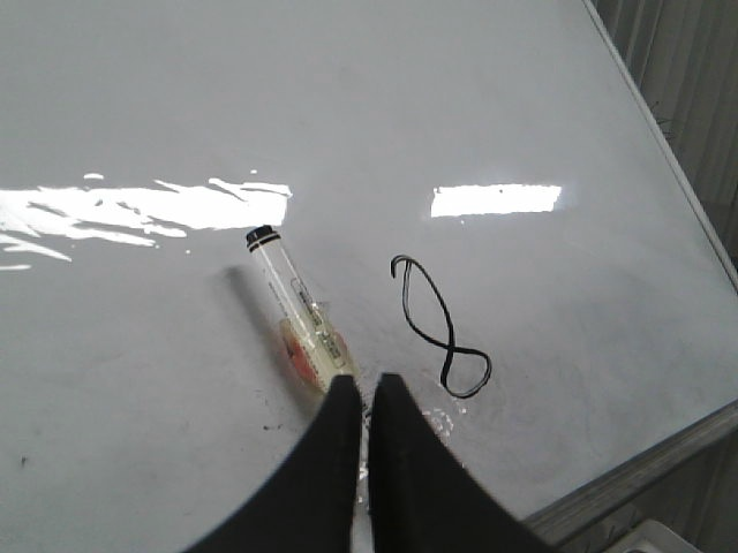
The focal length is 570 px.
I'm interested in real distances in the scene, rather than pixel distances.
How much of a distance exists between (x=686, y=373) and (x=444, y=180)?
0.905 feet

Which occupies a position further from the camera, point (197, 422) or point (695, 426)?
point (695, 426)

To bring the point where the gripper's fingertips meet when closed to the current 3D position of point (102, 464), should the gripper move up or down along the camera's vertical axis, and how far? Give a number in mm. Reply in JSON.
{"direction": "down", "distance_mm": 45}

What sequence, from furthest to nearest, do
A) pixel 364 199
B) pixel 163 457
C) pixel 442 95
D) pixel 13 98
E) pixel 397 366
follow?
pixel 442 95, pixel 364 199, pixel 397 366, pixel 13 98, pixel 163 457

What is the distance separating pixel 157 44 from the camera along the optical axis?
0.298 m

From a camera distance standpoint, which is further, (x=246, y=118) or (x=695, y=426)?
(x=695, y=426)

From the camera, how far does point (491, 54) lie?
497 mm

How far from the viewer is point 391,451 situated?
3.33 inches

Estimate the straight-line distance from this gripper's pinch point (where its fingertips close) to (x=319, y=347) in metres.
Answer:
0.138

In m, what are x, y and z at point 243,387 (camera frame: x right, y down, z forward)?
(-0.056, 0.059, 0.252)

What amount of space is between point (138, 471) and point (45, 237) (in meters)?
0.100

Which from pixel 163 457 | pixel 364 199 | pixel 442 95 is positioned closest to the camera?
pixel 163 457

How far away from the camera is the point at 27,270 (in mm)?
223

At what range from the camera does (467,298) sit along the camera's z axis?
0.362 metres

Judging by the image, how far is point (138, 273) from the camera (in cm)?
24.6

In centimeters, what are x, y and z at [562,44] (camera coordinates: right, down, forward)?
(20.0, -21.8, 59.6)

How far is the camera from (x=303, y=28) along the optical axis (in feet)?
1.208

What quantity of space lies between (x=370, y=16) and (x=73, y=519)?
0.355 metres

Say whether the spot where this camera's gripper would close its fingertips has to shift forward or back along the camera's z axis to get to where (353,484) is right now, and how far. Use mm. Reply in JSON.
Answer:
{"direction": "back", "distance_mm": 42}

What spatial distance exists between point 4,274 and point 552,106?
46.0 cm

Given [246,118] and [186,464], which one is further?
[246,118]

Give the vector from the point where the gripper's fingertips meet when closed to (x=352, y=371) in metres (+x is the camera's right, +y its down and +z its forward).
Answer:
(-0.008, 0.021, 0.145)

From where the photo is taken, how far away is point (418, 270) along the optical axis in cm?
34.7

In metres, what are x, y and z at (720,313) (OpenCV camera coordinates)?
(0.342, 0.059, 0.561)

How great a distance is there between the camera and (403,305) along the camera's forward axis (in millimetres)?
327

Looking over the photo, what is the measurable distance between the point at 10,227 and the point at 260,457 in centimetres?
13.7

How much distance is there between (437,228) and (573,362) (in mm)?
138
